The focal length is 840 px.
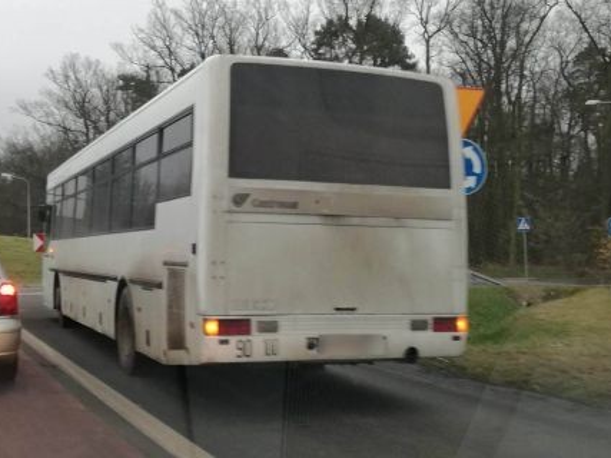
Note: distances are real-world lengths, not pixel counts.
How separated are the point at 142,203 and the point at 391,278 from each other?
300cm

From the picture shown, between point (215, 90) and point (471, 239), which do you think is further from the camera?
point (471, 239)

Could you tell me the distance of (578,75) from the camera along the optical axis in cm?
4453

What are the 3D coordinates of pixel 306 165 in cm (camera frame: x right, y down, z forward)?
(1, -55, 726)

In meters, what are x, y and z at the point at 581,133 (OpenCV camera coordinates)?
(15.09, -5.20, 46.45)

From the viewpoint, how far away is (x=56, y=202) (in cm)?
1497

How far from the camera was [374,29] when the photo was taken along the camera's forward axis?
45984 mm

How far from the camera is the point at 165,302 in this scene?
25.2 feet

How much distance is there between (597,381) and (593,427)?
1884mm

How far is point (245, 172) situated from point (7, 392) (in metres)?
3.24

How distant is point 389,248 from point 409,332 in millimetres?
763

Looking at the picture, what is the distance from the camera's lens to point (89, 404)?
751 cm

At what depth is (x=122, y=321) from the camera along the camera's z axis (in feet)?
30.9

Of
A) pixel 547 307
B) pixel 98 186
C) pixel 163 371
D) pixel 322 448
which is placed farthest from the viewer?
pixel 547 307

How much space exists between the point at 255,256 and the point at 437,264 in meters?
1.72

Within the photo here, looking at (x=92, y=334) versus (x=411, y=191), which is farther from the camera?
(x=92, y=334)

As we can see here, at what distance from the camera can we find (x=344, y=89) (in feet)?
24.8

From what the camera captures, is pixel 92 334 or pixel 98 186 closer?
pixel 98 186

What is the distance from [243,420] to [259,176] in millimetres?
2051

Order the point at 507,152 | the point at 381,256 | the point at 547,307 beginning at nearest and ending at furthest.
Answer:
the point at 381,256, the point at 547,307, the point at 507,152

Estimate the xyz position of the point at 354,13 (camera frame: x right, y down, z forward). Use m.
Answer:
(2.69, -11.93, 46.84)

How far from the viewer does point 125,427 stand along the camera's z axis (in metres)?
6.60

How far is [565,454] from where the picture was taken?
6.06 metres
